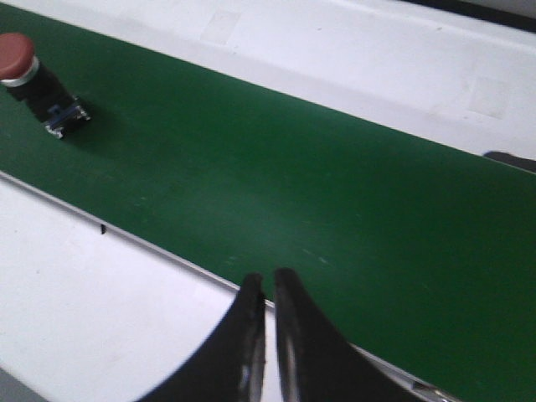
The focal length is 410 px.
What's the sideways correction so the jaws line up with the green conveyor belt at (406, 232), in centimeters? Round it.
Roughly 9 cm right.
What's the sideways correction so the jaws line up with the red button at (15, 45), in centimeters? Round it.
Roughly 16 cm left.
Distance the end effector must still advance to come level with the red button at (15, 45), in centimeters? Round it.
17 cm ahead.
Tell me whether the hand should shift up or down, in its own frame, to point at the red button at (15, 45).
You'd move up.
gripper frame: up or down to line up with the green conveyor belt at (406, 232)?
It's down in the gripper's frame.
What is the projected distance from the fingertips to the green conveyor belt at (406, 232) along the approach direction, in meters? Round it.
Around 0.14 m forward.
